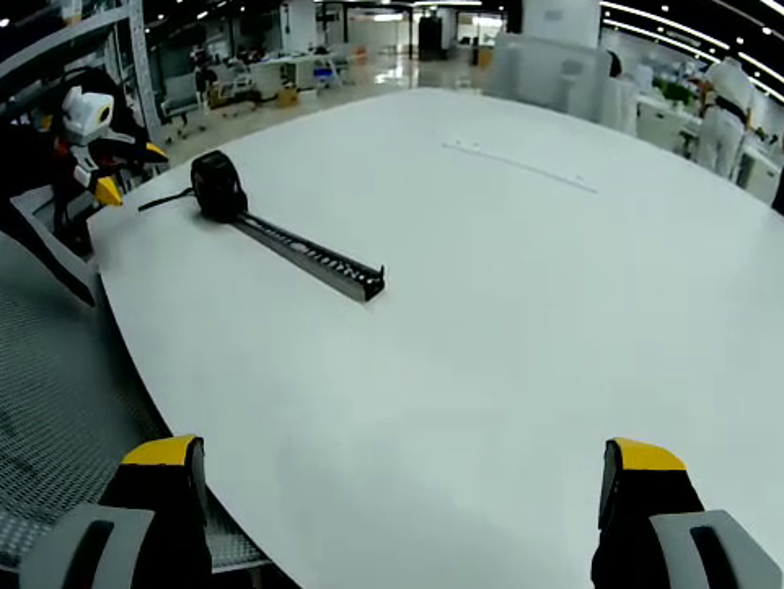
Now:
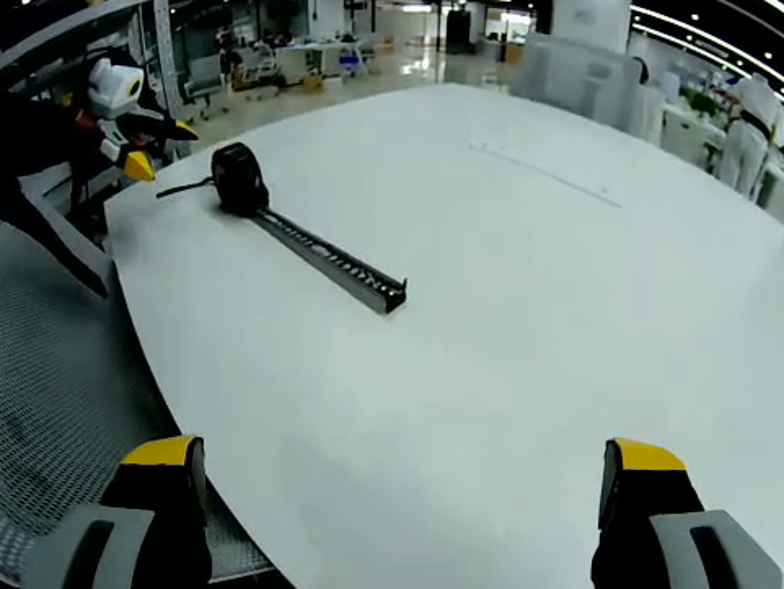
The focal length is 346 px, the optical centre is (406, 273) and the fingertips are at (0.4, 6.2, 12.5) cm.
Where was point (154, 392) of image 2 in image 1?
[142, 393]
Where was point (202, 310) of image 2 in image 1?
[187, 312]
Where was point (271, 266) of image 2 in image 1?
[252, 266]
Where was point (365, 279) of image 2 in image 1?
[344, 271]
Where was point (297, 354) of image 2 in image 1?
[281, 348]
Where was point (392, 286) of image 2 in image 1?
[369, 274]
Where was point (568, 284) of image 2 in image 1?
[549, 269]
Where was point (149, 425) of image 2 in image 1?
[138, 424]
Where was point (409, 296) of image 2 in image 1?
[388, 284]
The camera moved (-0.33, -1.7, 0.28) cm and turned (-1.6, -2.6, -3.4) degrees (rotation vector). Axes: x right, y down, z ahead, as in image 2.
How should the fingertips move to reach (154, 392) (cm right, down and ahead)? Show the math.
Match in image 1: (142, 393)
Lens distortion: too large to triangulate
Estimated depth: about 22.5 cm
Right of the camera: about -21.6 cm
Down from the camera: about 10.1 cm
Offset = (right, down, depth) - fingertips = (-21.6, 10.1, 22.5) - (0.4, 6.2, 12.5) = (-22.0, 3.9, 10.0) cm
Is that point where the fingertips would close? no
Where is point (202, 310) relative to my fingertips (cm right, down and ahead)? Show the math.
Match in image 1: (187, 312)
Lens distortion: noticeable, but triangulation still works here
Corrected for the turn = (187, 312) rotated by (1.6, 2.6, 3.4) degrees = (207, 289)
Parallax in y = 289 - 310 = -21 px
Pixels from centre = 289 - 273 = 16 px
Depth = (focal length * move down - pixels from centre * move ahead) / parallax = (346 * (-1.7) - 16 * 0.28) / (-21) = (-588.2 - 4.48) / (-21) = -592.68 / (-21) = 28.2 cm
Right of the camera: about -19.0 cm
Down from the camera: about 3.5 cm
Offset = (right, down, depth) - fingertips = (-19.0, 3.5, 28.2) - (0.4, 6.2, 12.5) = (-19.4, -2.7, 15.7) cm
Is that point where the fingertips would close? no
